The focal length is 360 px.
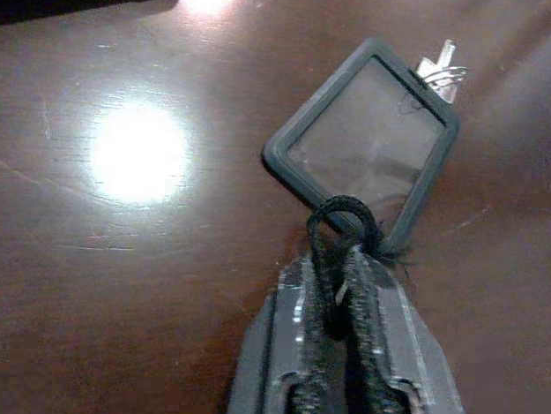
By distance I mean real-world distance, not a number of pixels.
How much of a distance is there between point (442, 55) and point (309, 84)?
9.1 cm

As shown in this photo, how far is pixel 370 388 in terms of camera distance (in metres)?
0.065

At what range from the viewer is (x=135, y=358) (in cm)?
9.0

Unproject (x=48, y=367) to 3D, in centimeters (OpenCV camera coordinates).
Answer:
(-5.2, 3.7, 8.3)

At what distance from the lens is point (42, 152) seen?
0.317 ft

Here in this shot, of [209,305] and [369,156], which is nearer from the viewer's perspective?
[209,305]

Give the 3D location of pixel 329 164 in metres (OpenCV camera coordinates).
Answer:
(0.020, -0.015, 0.131)

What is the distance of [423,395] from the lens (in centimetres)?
6.3

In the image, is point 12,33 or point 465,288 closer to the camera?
point 12,33

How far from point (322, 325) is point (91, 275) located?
59 mm

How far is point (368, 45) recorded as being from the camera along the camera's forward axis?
157mm

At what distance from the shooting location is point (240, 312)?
10.4 cm

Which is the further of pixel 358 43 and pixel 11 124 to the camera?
pixel 358 43

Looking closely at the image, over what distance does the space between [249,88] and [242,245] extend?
0.058 m

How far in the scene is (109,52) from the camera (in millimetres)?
113

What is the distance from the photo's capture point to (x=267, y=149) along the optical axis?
0.123 m

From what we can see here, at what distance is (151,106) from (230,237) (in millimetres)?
48

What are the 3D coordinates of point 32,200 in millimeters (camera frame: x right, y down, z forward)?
(-62, -2, 92)

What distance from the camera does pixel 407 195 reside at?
14.2 centimetres

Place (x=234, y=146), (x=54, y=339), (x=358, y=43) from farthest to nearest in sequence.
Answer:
(x=358, y=43), (x=234, y=146), (x=54, y=339)

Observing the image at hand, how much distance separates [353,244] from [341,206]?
12mm

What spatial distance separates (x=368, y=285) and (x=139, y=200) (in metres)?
0.066

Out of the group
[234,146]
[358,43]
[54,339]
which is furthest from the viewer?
[358,43]
